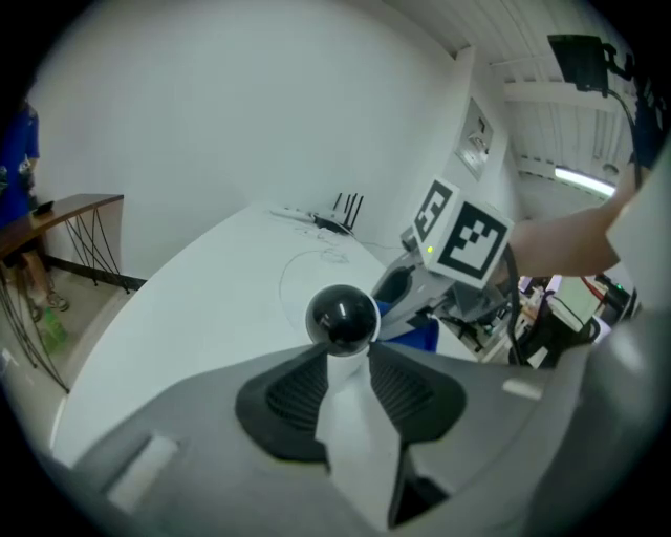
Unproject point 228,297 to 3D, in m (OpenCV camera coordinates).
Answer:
(-0.175, 0.048, 0.213)

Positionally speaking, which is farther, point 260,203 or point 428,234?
point 260,203

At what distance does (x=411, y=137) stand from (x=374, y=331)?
4.447ft

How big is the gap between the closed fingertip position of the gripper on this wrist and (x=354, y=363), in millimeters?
47

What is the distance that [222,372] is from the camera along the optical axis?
56mm

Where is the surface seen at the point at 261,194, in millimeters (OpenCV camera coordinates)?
(-464, -423, 824)

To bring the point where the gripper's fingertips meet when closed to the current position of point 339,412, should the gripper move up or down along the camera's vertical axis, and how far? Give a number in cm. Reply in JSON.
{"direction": "down", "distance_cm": 9.6}

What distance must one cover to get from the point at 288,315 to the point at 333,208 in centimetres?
90.8

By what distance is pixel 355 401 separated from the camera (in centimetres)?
14.2

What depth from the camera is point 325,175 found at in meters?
0.895

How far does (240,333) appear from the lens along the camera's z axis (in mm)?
172

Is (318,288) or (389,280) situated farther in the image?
(318,288)

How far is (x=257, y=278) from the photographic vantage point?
281 mm

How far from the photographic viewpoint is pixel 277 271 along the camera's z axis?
0.326 metres

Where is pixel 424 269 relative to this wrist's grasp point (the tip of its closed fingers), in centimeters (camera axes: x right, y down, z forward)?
(8.1, -5.1, 4.7)

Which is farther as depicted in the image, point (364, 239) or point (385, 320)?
point (364, 239)

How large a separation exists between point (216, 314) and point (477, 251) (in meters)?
0.299

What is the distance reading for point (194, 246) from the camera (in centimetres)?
28.7

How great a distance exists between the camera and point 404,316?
15.4cm

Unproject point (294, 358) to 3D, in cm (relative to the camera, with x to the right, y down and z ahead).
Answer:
(-2.8, 5.4, 8.4)

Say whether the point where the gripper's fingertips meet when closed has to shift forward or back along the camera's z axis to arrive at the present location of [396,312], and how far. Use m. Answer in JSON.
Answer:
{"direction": "forward", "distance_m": 0.055}

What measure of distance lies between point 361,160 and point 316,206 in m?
0.420

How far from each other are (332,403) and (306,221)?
0.808 meters

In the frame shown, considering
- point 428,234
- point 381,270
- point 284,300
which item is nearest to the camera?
point 428,234

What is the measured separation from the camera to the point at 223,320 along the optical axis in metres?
0.177

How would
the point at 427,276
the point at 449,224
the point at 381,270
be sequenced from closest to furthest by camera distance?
the point at 449,224 → the point at 427,276 → the point at 381,270

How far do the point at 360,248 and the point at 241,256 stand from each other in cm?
49.7
